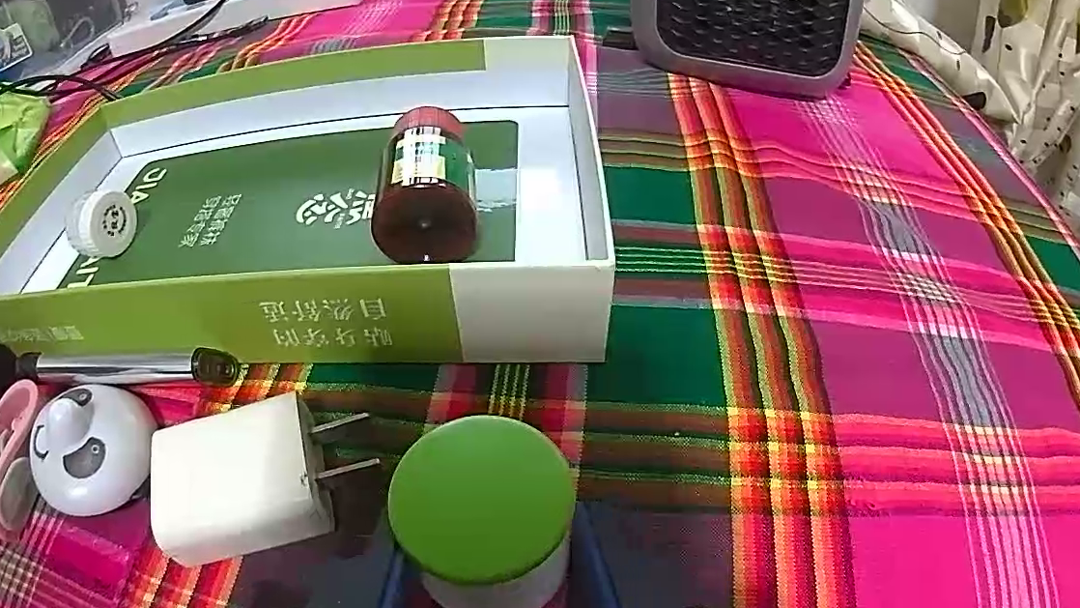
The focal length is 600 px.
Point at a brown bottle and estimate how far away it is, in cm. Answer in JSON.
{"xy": [428, 187], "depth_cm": 15.9}
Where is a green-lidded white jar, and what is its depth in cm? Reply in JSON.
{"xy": [481, 518], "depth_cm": 9.9}
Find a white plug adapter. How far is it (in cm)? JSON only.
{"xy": [244, 479], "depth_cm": 11.9}
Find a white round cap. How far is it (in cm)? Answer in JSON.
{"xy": [101, 223], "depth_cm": 18.9}
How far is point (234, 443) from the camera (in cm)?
12.4
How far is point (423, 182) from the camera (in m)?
0.159
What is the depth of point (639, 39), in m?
0.260
